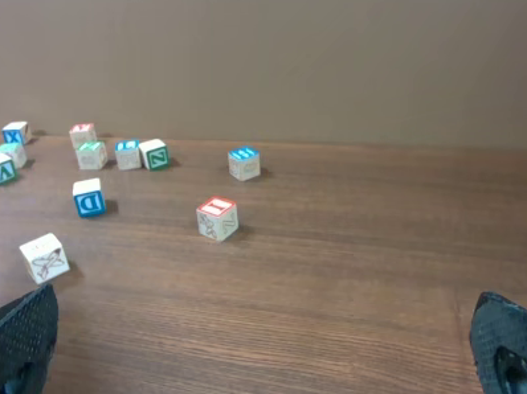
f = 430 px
[request] What side-to-side motion aligns the claw with the pale cube located at (x=44, y=253), in millimeters?
[reply] About 196 millimeters to the left, I think.
[request] Compute the distance along the gripper's forward axis from the finger tips to the pale cube located at (x=44, y=253). In millimeters, please.
[reply] The pale cube located at (x=44, y=253) is 232 millimeters ahead.
